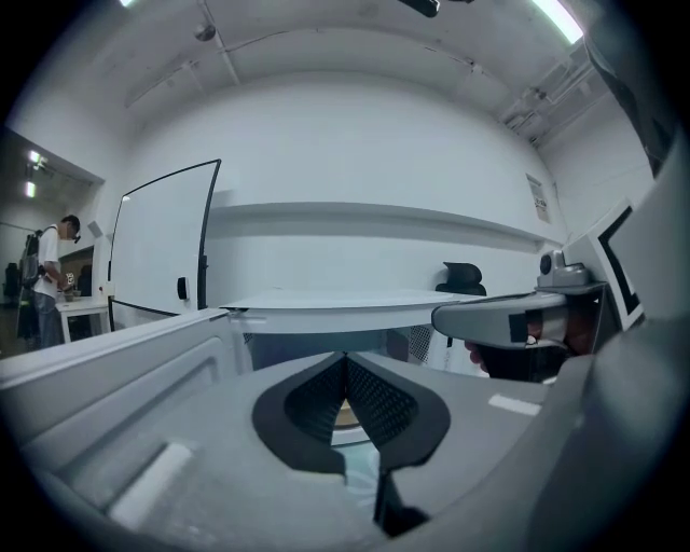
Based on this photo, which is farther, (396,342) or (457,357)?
(396,342)

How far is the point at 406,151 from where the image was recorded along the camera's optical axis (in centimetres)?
96.4

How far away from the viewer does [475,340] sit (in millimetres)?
97

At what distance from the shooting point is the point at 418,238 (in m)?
1.073

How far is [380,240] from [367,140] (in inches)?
28.65

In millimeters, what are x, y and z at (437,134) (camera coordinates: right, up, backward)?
(766, 1165, -999)

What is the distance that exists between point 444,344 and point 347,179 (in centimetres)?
99.2

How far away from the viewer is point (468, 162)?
3.289 ft

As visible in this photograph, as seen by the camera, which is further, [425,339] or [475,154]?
[475,154]

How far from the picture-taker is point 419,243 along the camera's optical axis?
1072 millimetres

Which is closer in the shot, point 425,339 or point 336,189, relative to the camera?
point 425,339

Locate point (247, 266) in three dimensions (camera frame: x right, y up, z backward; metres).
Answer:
(-0.650, 0.045, -0.986)

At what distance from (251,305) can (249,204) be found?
3.119 ft

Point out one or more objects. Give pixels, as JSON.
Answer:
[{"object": "small paper notice", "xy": [536, 198]}]

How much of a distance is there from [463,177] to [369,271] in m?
1.053

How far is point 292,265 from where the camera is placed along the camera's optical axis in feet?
3.307

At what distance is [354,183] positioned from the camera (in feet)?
3.024

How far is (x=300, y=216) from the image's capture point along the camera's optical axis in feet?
3.359
